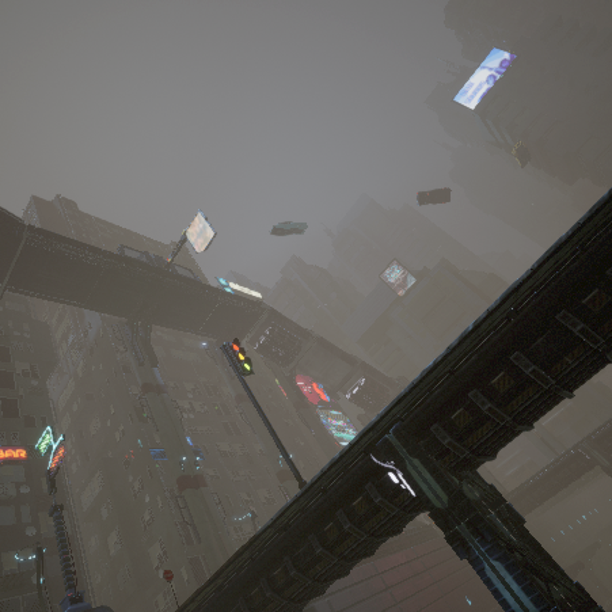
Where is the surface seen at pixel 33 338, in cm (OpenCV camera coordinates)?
(-2662, 326, 3955)

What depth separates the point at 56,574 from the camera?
24729mm

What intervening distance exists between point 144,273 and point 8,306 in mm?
16925

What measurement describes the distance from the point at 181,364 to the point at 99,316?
11.6 metres

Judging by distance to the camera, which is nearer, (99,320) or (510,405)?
(510,405)

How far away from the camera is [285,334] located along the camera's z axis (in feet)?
161

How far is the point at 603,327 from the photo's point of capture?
1047cm

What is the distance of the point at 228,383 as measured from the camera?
142 feet

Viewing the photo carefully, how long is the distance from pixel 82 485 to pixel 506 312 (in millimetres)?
44899

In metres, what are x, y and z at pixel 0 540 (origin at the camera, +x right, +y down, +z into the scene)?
(-18.08, 13.92, 22.77)

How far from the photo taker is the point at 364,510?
12.4m

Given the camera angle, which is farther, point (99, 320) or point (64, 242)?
point (99, 320)

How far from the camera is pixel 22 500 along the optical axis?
2545cm

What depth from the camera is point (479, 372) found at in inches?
449

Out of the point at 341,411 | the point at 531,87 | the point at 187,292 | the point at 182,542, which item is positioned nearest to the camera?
the point at 182,542

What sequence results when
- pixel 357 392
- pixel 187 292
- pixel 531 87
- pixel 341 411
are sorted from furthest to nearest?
pixel 531 87
pixel 341 411
pixel 357 392
pixel 187 292

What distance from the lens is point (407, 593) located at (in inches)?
1095

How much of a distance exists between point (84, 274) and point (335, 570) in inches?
1148

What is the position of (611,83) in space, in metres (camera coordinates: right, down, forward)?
(43.07, -31.23, 70.51)

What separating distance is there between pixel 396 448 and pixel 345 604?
16686 millimetres

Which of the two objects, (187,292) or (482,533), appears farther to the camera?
(187,292)

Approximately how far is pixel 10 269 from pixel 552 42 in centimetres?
8532

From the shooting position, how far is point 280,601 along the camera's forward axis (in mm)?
13541
